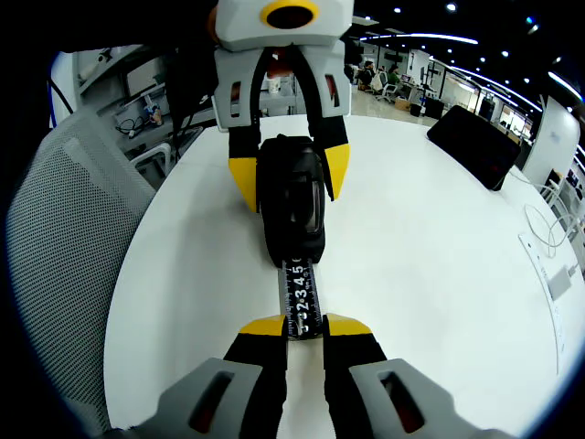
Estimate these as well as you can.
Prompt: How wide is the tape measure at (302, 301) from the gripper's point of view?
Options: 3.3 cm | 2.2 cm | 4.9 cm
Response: 2.2 cm

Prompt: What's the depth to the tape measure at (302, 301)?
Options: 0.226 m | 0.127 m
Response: 0.127 m

